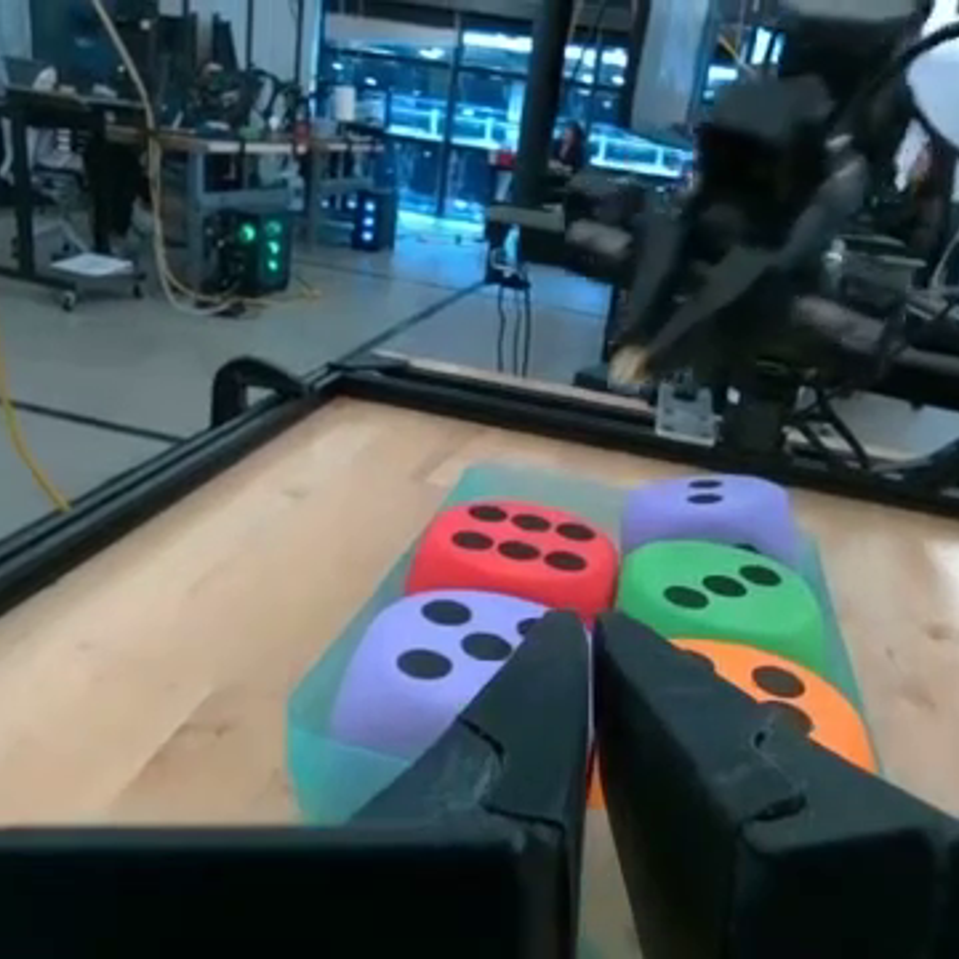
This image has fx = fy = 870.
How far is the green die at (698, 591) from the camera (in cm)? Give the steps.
True size: about 7.7 cm
Edge pixels: (621, 573), (823, 622)
Size in pixels = sqrt((823 - 621)^2 + (622 - 573)^2) = 208 px
Depth = focal length * true size / size in pixels = 870 * 7.7 / 208 = 32.2 cm
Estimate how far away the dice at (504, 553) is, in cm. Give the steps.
True size: about 8.0 cm
Edge pixels: (421, 540), (615, 572)
Size in pixels = sqrt((615 - 421)^2 + (572 - 540)^2) = 197 px
Depth = focal length * true size / size in pixels = 870 * 8.0 / 197 = 35.3 cm
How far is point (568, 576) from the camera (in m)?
0.339
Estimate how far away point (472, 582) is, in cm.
33.2
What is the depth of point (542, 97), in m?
1.158
